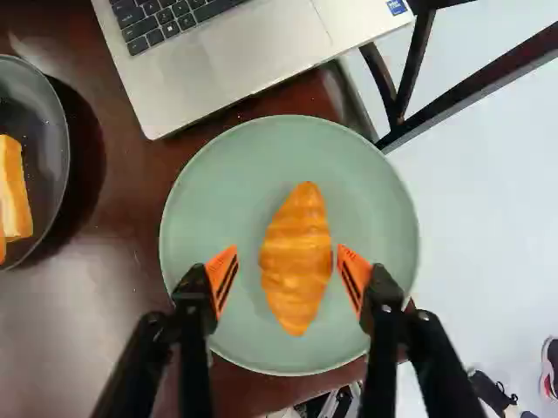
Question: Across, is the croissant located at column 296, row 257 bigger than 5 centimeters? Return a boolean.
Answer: True

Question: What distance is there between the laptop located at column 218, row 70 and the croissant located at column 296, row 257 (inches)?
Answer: About 8.0 inches

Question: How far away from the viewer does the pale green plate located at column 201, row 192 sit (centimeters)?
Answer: About 20.8 centimeters

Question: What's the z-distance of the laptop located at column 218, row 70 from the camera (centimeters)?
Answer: About 21.0 centimeters

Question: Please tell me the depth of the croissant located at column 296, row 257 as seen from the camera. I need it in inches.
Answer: About 6.8 inches

